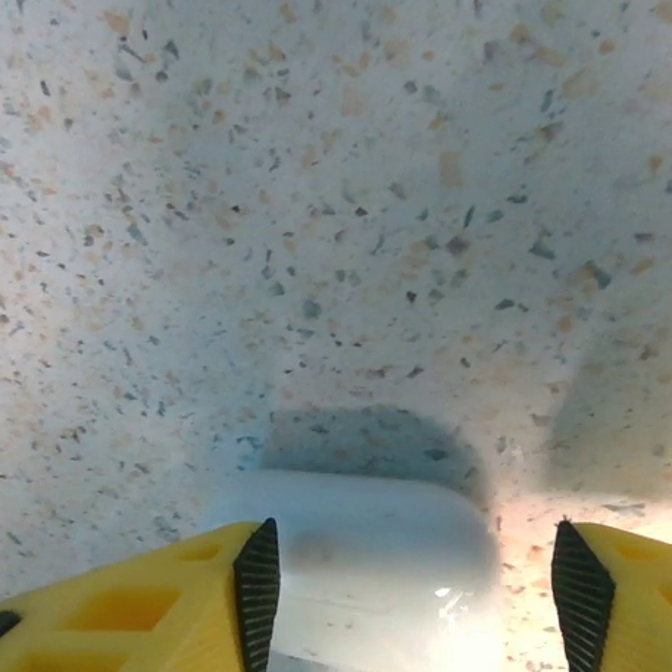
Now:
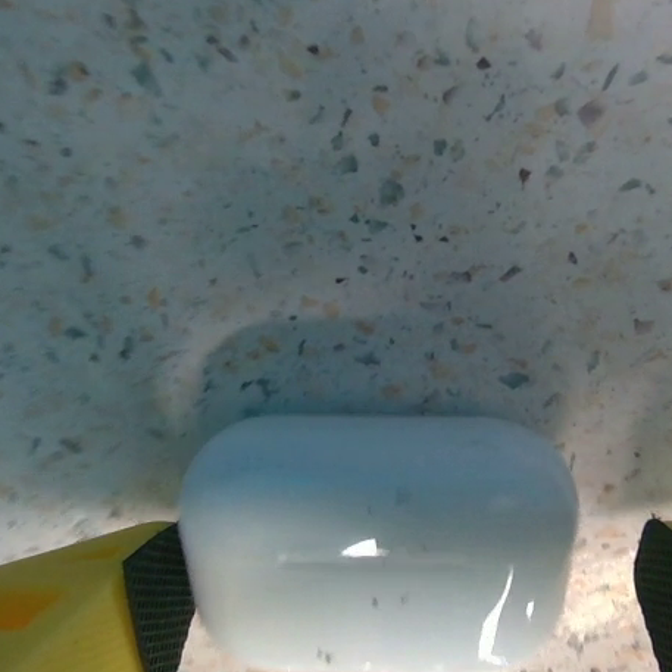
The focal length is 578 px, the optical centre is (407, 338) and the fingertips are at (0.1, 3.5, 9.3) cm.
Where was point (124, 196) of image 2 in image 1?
[138, 310]
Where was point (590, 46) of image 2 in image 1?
[446, 192]
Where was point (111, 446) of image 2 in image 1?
[165, 471]
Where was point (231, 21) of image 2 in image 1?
[179, 192]
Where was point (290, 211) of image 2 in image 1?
[244, 321]
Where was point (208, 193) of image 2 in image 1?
[189, 308]
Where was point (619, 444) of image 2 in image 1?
[539, 515]
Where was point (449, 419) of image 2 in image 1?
[387, 482]
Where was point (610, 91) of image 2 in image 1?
[471, 228]
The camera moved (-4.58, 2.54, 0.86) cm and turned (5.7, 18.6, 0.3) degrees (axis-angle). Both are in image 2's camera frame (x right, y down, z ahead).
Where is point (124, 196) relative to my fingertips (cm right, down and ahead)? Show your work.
Match in image 1: (138, 310)
Lens distortion: small
Without the rotation = (138, 310) rotated by (-5.7, -18.6, -0.3) degrees = (-143, 371)
Parallax in x = -143 - 124 = -267 px
Pixels from centre = -143 - 407 = -550 px
Depth = (focal length * move right - pixels from centre * move ahead) / parallax = (578 * (-4.58) - (-550) * 0.86) / (-267) = (-2647.24 - (-473)) / (-267) = -2174.24 / (-267) = 8.1 cm
Right of the camera = (x - centre x) * depth / focal length = (124 - 407) * 8.1 / 578 = -4.0 cm
Down from the camera = (y - centre y) * depth / focal length = (196 - 338) * 8.1 / 578 = -2.0 cm
From the fingertips = (right, down, depth) - fingertips = (-4.0, -2.0, 8.1) - (0.1, 3.5, 9.3) = (-4.1, -5.5, -1.2) cm
Between the fingers? no
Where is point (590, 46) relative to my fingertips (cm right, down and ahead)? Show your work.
Match in image 1: (446, 192)
Lens distortion: small
Without the rotation = (446, 192) rotated by (-5.7, -18.6, -0.3) degrees = (255, 249)
Parallax in x = 255 - 590 = -335 px
Pixels from centre = 255 - 407 = -152 px
Depth = (focal length * move right - pixels from centre * move ahead) / parallax = (578 * (-4.58) - (-152) * 0.86) / (-335) = (-2647.24 - (-130.72)) / (-335) = -2516.52 / (-335) = 7.5 cm
Right of the camera = (x - centre x) * depth / focal length = (590 - 407) * 7.5 / 578 = 2.4 cm
Down from the camera = (y - centre y) * depth / focal length = (46 - 338) * 7.5 / 578 = -3.8 cm
From the fingertips = (right, down, depth) - fingertips = (2.4, -3.8, 7.5) - (0.1, 3.5, 9.3) = (2.3, -7.3, -1.8) cm
Between the fingers? no
